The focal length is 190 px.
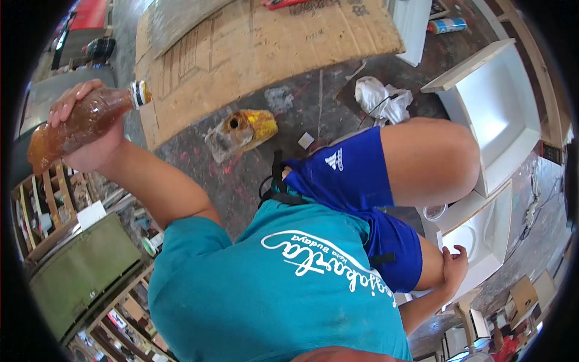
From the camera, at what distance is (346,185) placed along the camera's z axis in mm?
331

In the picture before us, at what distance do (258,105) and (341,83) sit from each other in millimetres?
339

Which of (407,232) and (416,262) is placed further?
(407,232)

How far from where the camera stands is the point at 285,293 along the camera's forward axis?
0.569 ft

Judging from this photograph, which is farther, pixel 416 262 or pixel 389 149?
pixel 416 262

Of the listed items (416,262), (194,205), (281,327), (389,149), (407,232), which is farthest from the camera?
(407,232)

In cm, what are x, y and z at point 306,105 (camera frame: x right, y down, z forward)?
(4.5, -30.4, 66.2)

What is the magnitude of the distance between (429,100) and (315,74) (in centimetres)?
45.3

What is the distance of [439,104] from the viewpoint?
1.637ft

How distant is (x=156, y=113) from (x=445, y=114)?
96.6cm

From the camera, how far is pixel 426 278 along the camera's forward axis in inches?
14.15

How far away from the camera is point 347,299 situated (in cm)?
19.6

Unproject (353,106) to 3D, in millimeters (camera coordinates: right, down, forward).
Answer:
(213, -289, 617)

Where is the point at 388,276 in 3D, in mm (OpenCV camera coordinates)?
(256, 251, 418)

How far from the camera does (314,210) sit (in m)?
0.37

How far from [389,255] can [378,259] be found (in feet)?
0.10

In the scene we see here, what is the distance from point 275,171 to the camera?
0.47 m

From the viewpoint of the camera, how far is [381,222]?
48.6 cm

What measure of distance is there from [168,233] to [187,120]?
0.27m

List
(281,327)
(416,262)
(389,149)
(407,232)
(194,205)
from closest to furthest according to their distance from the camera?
(281,327), (389,149), (194,205), (416,262), (407,232)

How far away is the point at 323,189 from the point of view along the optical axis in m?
0.38

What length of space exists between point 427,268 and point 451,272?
7.9cm
